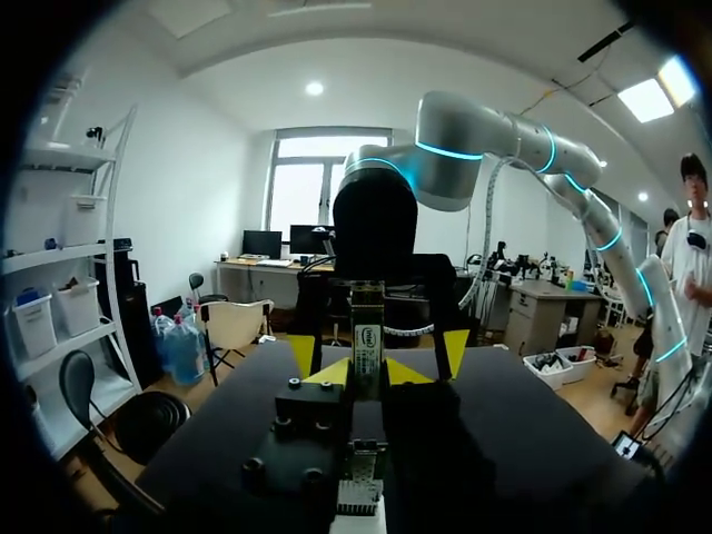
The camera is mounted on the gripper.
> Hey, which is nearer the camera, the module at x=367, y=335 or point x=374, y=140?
It looks like the module at x=367, y=335 is nearer.
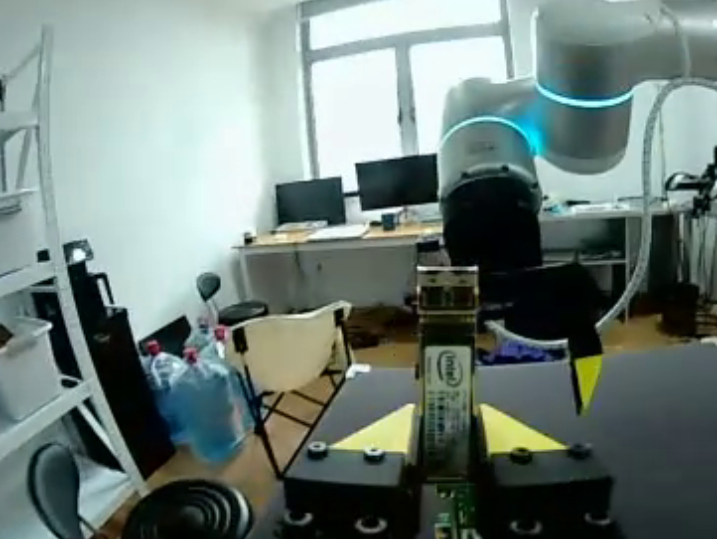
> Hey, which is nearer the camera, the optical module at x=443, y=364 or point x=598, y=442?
It looks like the optical module at x=443, y=364 is nearer.
